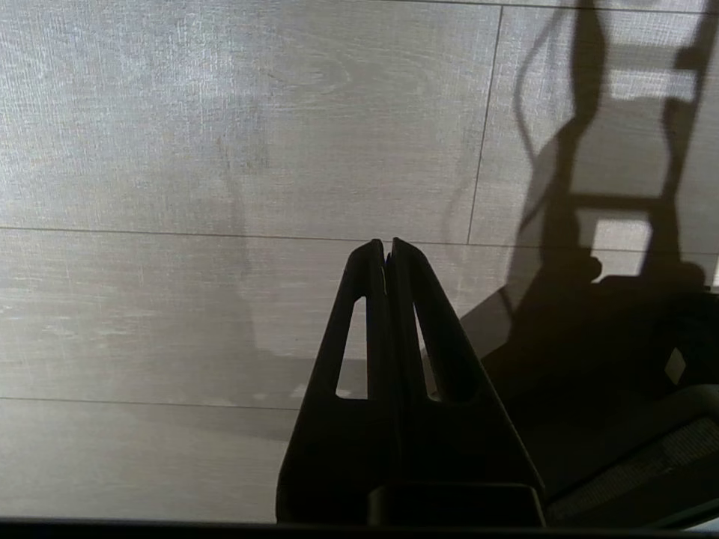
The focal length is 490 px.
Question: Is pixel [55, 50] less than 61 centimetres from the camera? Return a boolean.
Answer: True

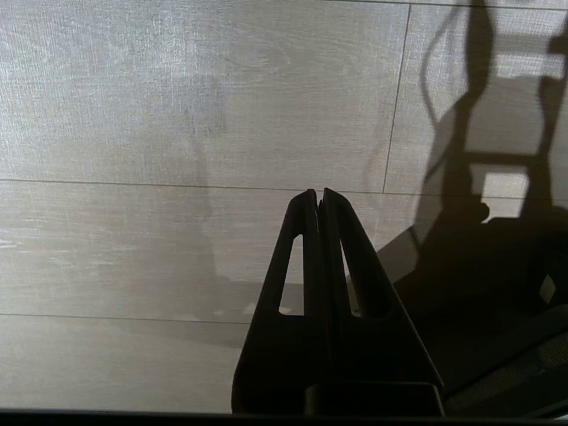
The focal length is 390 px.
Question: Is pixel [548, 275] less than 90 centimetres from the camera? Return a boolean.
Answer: True

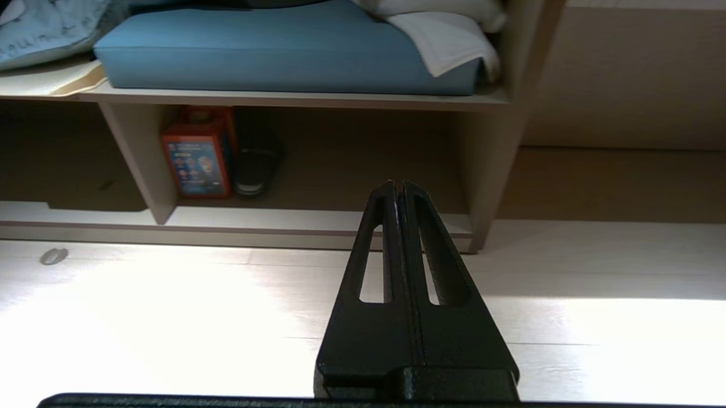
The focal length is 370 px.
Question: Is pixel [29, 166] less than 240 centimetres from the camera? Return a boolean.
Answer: True

